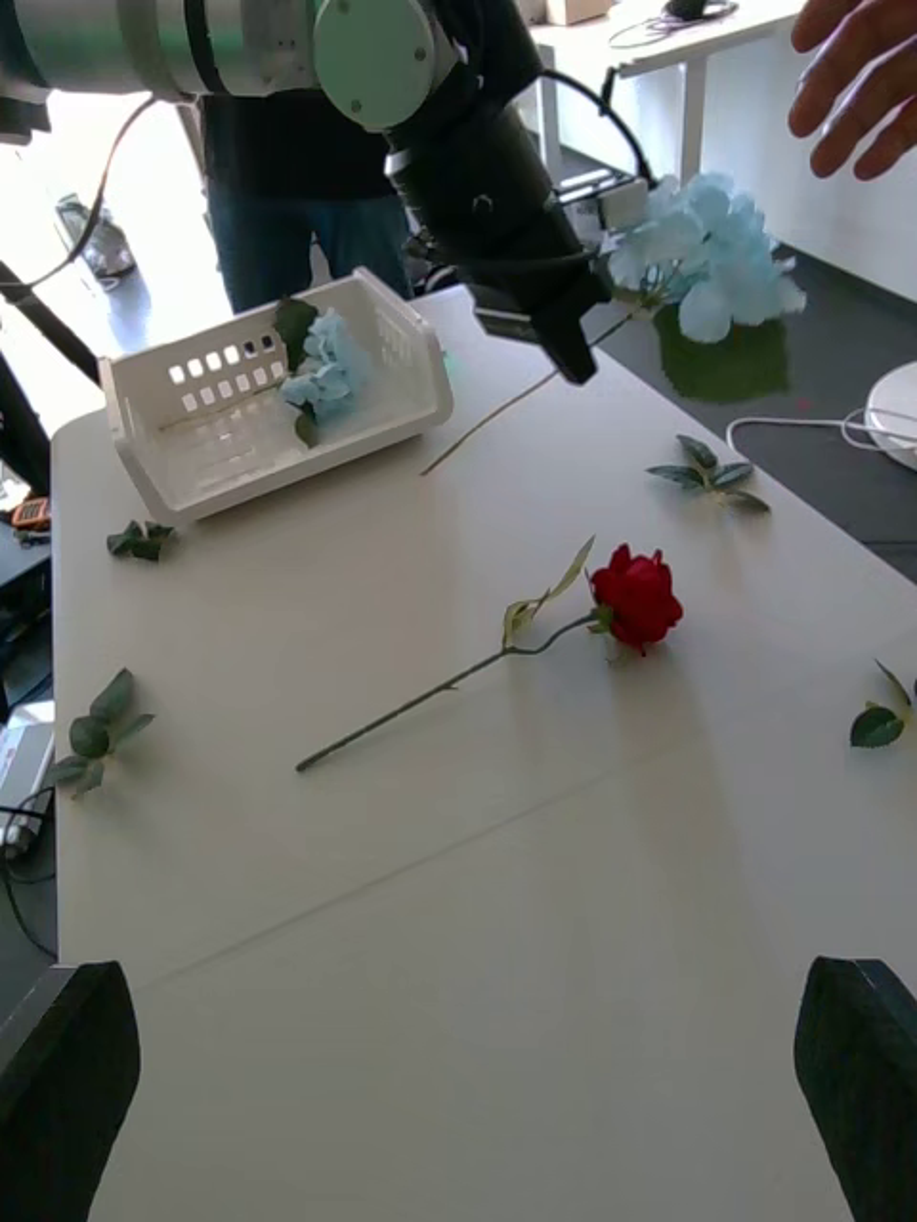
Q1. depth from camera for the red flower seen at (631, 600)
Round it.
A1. The red flower seen at (631, 600) appears at a camera distance of 23 in.

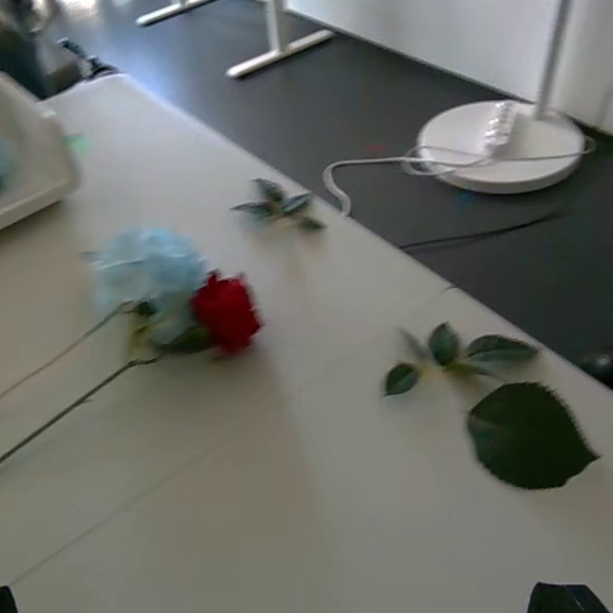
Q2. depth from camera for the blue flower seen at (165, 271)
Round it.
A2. The blue flower seen at (165, 271) appears at a camera distance of 23 in.

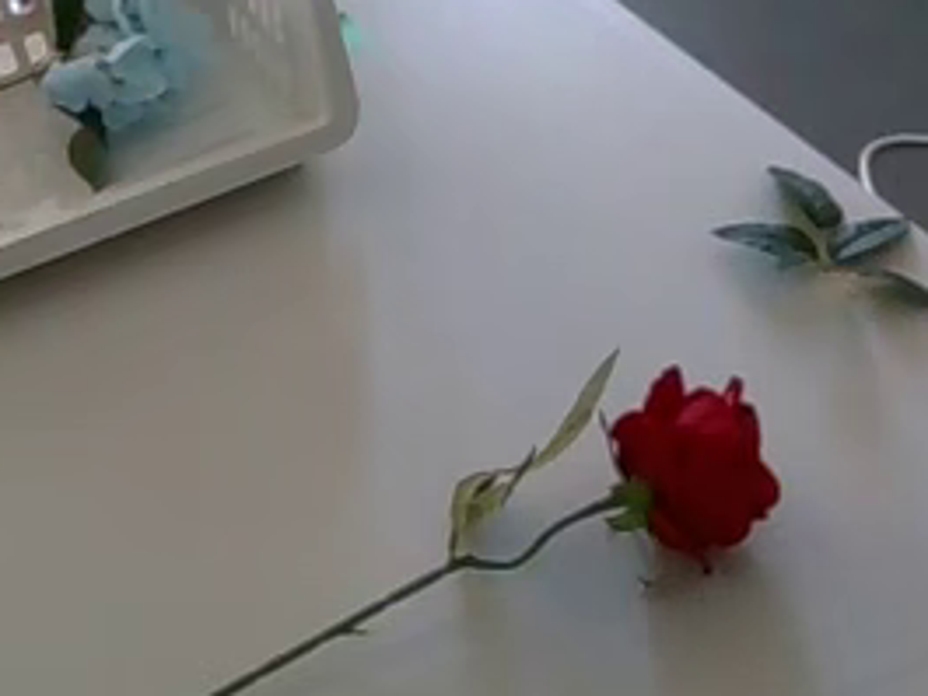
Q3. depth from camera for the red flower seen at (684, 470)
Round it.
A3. The red flower seen at (684, 470) appears at a camera distance of 23 in.

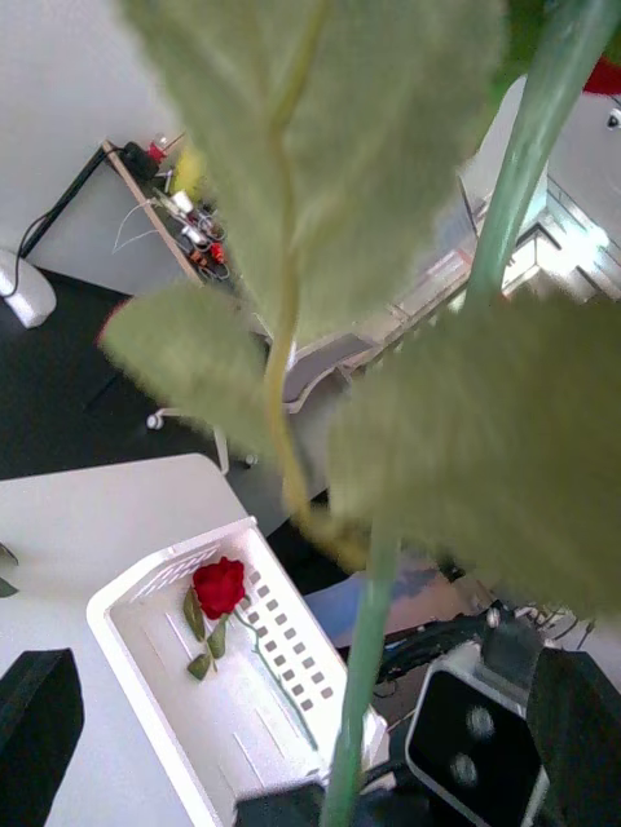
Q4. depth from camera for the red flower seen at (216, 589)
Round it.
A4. The red flower seen at (216, 589) appears at a camera distance of 29 in.

